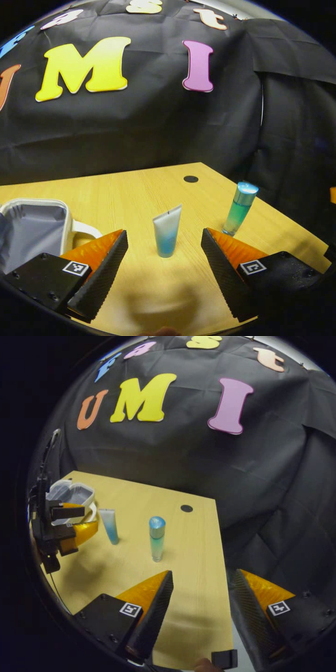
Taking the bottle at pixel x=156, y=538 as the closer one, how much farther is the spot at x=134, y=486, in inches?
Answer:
17.2 inches
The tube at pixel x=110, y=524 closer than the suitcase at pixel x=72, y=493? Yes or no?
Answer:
Yes
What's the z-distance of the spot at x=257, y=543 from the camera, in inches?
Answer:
34.0 inches
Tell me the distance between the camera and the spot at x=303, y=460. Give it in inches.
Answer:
21.5 inches
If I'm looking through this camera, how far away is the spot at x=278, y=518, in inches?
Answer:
28.3 inches
